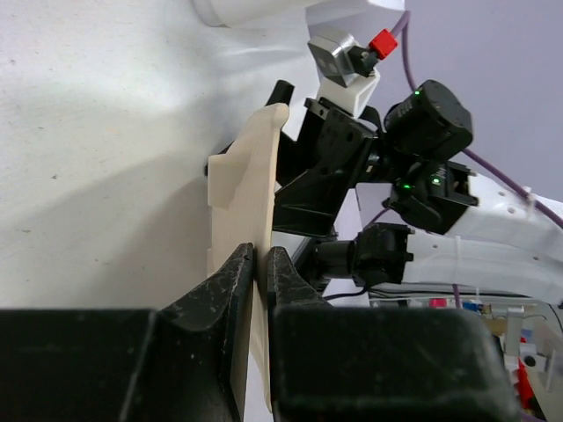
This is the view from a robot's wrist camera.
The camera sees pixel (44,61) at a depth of 21.5 cm.
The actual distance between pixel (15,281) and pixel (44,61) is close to 13.6 cm.
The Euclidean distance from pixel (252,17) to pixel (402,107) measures 17.1 cm.
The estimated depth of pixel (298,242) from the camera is 52.8 cm.
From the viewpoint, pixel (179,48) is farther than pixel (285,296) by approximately 23.7 cm.
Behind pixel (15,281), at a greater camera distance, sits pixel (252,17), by 14.6 cm.
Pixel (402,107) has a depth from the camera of 32.4 cm.
